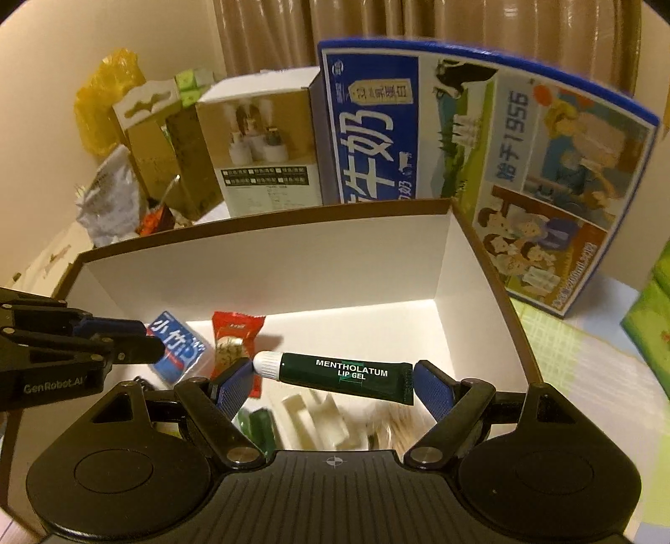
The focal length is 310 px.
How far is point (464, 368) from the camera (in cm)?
22.5
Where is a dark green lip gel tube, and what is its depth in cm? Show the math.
Location: (375, 380)
Edges: (253, 357), (412, 384)
Size in pixels = √((412 − 253)² + (384 − 357)²) = 161 px
Actual size ≈ 7.2 cm
Depth = focal length × actual size ÷ size in pixels = 310 × 7.2 ÷ 161 = 13.9 cm
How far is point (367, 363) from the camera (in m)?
0.137
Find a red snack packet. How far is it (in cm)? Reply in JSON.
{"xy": [235, 331], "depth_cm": 25.4}
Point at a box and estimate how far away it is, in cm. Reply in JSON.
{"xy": [540, 153], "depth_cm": 17.8}
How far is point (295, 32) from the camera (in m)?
0.976
